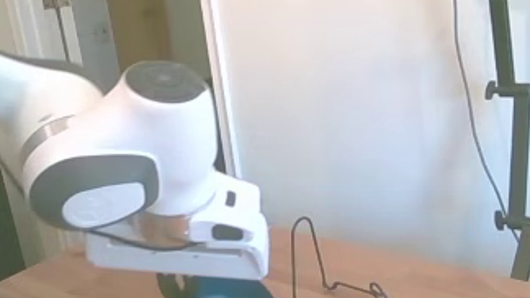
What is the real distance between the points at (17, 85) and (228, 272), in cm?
29.2
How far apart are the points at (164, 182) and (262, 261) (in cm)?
16.0
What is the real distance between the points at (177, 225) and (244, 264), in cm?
10.8
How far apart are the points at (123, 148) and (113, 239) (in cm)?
17.7
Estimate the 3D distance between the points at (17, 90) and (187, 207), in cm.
19.0
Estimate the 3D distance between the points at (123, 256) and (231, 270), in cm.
11.8
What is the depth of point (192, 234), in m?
0.629
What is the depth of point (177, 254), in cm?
68.5
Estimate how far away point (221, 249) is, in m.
0.678
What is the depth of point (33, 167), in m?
0.534
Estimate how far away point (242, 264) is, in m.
0.687
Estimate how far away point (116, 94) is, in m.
0.547
